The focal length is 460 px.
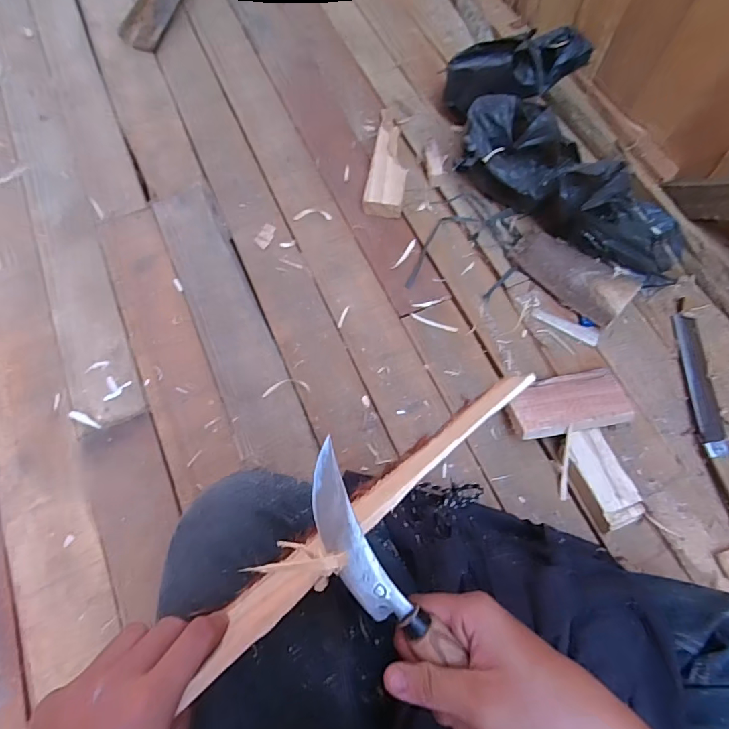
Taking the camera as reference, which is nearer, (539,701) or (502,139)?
(539,701)

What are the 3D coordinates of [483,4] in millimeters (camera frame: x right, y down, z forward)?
(229, -694, 882)

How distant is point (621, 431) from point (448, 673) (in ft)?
1.492

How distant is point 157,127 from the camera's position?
0.805m

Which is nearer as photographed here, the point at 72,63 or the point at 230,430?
the point at 230,430

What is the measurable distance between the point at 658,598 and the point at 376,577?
27.3 cm

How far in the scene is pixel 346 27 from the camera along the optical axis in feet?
2.974

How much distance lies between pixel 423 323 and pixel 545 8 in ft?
2.070

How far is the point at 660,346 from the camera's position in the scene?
64.6cm

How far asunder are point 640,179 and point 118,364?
82.7cm

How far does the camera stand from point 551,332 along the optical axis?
65.3 cm

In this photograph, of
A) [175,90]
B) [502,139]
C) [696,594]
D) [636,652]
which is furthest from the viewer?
[175,90]

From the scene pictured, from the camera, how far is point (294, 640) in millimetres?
322

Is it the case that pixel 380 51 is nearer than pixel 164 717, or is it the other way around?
pixel 164 717

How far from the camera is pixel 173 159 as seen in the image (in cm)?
78.0

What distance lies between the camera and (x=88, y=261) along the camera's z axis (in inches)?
27.19

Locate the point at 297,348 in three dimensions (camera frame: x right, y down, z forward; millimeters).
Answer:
(-94, -22, 646)

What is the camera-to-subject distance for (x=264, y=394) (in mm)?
607

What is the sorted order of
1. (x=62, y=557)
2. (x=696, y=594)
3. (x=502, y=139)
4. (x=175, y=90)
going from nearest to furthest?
(x=696, y=594) < (x=62, y=557) < (x=502, y=139) < (x=175, y=90)

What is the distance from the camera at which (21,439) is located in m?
0.590

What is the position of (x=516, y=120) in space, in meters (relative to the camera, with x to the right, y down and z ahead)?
(0.221, -0.355, 0.665)

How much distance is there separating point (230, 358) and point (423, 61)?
0.683 m

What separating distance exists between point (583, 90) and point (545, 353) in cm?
49.3
